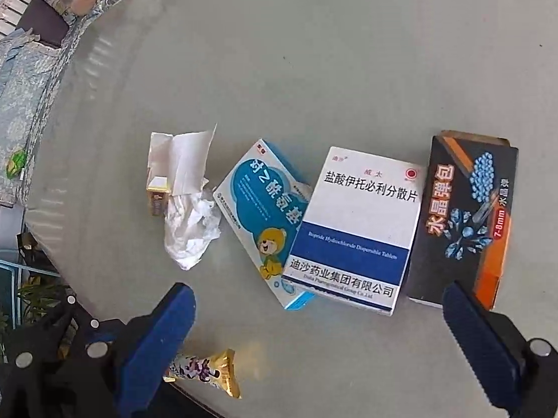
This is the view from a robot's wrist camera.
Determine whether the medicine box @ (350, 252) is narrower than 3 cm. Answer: nope
